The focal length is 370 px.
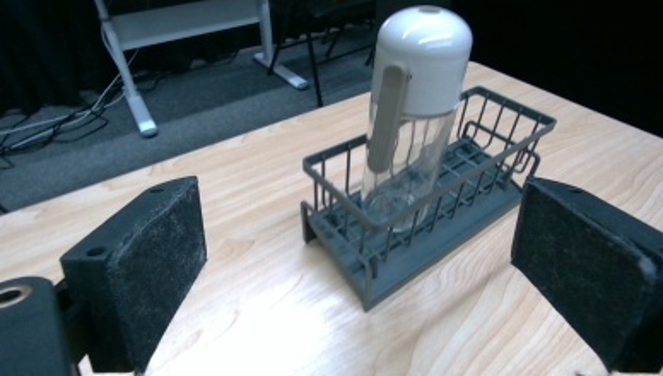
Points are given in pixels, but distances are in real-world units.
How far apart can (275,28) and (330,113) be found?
1.919m

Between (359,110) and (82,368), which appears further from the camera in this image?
(359,110)

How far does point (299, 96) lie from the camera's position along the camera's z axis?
6.267ft

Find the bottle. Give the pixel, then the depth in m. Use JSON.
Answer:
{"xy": [412, 117], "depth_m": 0.237}

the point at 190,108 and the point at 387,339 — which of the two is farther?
the point at 190,108

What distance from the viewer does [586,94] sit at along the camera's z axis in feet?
3.545

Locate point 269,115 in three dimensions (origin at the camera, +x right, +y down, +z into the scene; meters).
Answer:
(-0.298, -0.347, 1.779)

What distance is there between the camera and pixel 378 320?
30.3cm

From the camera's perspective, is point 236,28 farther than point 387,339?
Yes

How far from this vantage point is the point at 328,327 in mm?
297

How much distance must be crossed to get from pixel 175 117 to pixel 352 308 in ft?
5.530

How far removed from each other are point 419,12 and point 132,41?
1861 mm

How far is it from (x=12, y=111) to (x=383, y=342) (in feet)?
7.156

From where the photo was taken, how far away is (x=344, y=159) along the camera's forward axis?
18.45 inches

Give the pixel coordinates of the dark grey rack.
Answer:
(481, 171)

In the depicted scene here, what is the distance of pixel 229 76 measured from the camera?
2.084m

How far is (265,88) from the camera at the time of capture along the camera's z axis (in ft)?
6.501

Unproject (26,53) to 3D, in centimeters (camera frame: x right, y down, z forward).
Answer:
(-135.5, -59.6, 163.8)

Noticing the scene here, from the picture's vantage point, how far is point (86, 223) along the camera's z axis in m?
0.382
